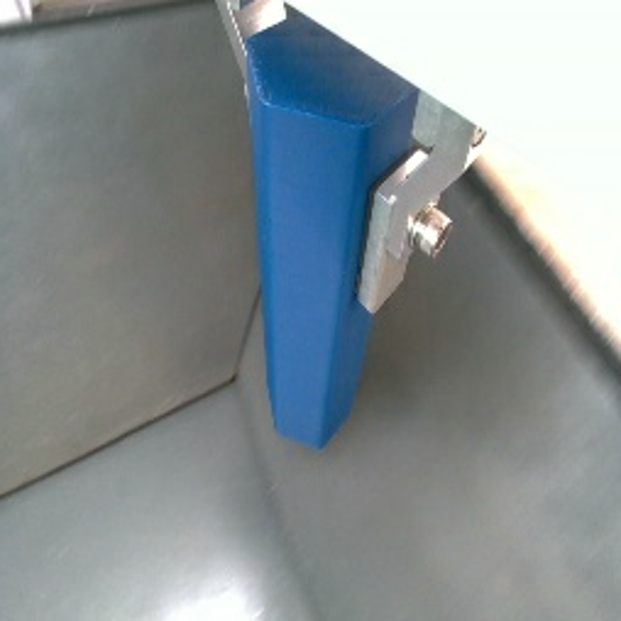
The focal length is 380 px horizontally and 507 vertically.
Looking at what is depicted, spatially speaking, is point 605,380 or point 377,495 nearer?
point 605,380

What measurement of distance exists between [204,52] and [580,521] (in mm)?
306

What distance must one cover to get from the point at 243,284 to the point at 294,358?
6.00 inches

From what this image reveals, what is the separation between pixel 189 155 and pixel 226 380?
0.444 feet

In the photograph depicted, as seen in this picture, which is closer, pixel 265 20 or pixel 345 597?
pixel 265 20

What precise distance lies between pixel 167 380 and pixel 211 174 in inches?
4.82

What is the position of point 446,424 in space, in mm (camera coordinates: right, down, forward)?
(79, 50, 223)

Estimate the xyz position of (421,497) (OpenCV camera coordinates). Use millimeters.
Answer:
(65, 82, 225)

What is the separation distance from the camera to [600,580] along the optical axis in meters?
0.178

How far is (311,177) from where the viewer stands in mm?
109

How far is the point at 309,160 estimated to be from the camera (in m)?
0.106

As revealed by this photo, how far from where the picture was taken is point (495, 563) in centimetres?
20.1

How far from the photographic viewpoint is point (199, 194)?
0.281 m

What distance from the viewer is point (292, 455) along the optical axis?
277 mm

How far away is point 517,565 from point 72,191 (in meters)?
0.311

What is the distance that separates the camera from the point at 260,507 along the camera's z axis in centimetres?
28.4

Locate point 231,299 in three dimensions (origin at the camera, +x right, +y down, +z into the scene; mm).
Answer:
(-63, -7, 305)

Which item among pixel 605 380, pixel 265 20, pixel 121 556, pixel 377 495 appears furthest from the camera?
pixel 121 556

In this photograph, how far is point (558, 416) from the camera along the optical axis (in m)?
0.194

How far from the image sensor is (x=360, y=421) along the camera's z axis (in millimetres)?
251

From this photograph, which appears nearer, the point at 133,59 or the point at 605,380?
the point at 605,380

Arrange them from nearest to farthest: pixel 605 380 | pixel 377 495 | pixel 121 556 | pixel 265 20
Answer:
pixel 265 20 < pixel 605 380 < pixel 377 495 < pixel 121 556

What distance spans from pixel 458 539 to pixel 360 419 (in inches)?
2.98
